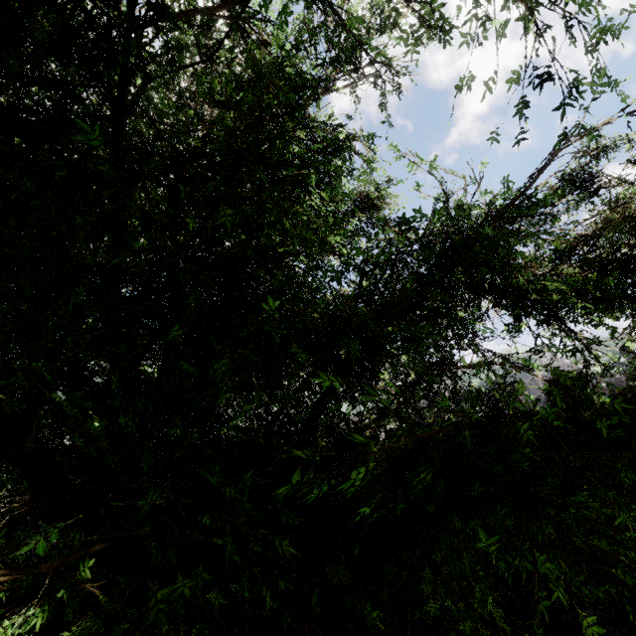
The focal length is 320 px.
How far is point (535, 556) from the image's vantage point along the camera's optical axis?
1660 millimetres

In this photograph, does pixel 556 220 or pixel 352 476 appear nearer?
pixel 352 476

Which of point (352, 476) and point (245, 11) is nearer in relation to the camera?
point (352, 476)

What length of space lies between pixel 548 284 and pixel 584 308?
0.74 meters

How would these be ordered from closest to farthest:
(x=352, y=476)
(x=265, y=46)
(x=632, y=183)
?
(x=352, y=476), (x=265, y=46), (x=632, y=183)

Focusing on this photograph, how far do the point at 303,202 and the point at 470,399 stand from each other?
165 centimetres

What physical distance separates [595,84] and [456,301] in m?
1.92

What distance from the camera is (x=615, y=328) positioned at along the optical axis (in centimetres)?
273

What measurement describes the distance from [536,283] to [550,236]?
1294mm

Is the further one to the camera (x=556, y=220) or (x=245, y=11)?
(x=556, y=220)

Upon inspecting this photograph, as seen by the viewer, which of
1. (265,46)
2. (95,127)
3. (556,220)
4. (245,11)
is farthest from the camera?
(556,220)

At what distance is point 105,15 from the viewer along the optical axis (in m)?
1.47

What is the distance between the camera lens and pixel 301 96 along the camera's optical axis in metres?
1.64

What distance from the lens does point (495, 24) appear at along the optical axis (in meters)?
1.63

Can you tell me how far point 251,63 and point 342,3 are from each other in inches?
23.2

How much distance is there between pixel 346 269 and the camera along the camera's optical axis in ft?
8.78

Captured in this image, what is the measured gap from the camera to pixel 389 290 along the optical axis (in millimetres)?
2389

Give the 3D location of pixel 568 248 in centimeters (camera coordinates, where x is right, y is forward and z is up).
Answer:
(335, 424, 92)

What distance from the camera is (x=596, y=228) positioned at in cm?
383

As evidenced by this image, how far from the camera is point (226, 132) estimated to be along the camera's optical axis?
171cm

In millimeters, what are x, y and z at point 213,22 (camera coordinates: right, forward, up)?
(-586, 1776, 1651)

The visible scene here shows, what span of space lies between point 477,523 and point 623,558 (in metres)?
1.55

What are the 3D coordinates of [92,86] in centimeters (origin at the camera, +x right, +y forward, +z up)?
(-122, 173, 125)
